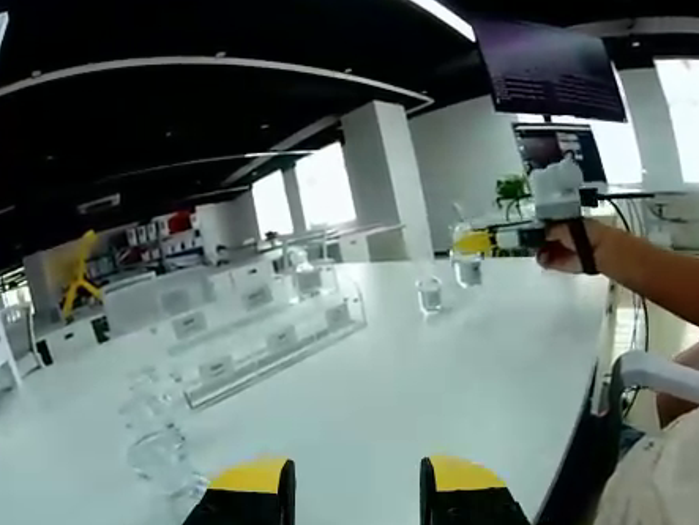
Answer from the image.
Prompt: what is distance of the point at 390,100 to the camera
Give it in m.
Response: 4.73

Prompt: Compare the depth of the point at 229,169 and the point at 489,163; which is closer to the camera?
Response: point at 489,163

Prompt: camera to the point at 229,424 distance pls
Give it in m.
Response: 0.32

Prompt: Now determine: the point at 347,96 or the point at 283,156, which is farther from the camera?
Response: point at 283,156

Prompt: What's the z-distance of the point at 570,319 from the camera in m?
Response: 0.40

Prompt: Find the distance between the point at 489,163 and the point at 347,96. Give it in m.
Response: 2.35

